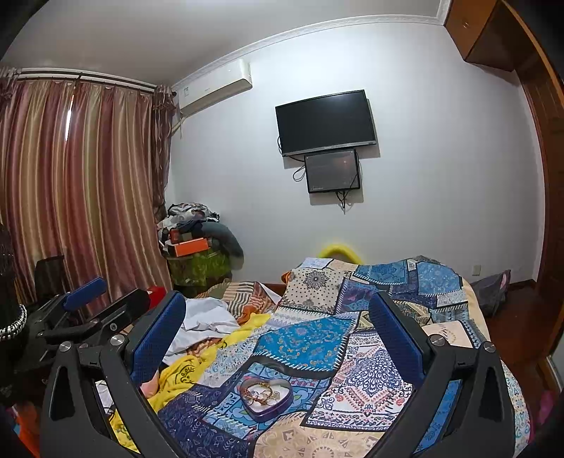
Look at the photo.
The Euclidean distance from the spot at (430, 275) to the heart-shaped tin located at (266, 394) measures 2.6ft.
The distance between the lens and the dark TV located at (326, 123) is 4.8ft.
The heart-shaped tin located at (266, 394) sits 1.1ft from the camera.
